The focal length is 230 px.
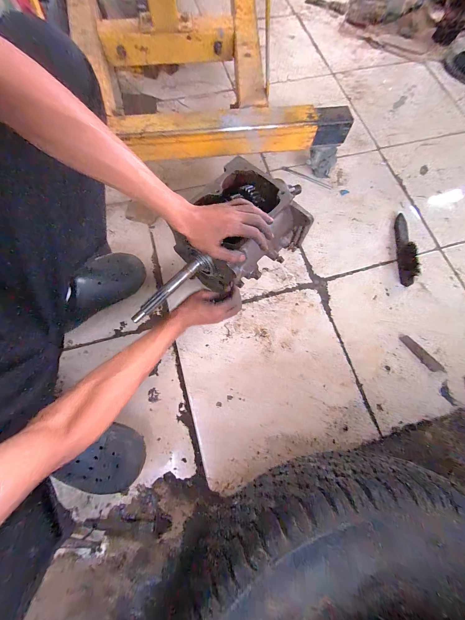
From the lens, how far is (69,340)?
0.55 metres

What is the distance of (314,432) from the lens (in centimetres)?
51.2

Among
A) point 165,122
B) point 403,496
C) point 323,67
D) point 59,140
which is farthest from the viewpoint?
point 323,67

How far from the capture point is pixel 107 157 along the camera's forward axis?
0.921 ft

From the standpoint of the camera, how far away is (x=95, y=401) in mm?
307

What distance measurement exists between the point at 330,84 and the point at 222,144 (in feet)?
2.19

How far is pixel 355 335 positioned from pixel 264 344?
237 millimetres

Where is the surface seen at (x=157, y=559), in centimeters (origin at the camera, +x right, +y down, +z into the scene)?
(-14.1, 46.8, 42.5)

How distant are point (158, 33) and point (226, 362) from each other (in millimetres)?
973

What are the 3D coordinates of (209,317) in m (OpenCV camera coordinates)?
(-0.044, 0.014, 0.427)

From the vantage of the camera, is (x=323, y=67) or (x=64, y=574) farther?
(x=323, y=67)

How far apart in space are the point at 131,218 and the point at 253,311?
0.45m

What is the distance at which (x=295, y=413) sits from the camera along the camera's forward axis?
523 millimetres

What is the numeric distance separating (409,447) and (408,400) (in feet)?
0.33

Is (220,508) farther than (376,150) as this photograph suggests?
No

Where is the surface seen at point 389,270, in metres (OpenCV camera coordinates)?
(0.443, -0.111, 0.640)

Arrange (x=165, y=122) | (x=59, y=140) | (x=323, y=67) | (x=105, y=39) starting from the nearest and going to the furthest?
(x=59, y=140) → (x=165, y=122) → (x=105, y=39) → (x=323, y=67)

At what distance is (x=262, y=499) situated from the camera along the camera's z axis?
352 millimetres

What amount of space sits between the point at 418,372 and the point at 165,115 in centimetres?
87.6

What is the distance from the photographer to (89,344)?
1.818ft

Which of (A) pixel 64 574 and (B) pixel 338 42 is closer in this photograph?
(A) pixel 64 574

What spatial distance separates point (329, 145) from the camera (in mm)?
622

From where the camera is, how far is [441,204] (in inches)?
28.29
